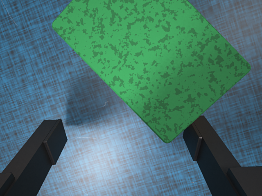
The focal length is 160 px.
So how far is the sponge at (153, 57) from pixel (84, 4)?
5.0 cm
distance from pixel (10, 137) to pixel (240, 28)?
21.2 cm
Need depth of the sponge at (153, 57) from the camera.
8.9 cm
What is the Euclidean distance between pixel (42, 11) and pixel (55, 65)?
4.6 cm
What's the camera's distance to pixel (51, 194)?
14.0 cm
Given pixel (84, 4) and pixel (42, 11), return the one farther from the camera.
pixel (42, 11)
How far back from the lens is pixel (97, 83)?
12.9 cm
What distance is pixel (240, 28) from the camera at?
11.8 cm
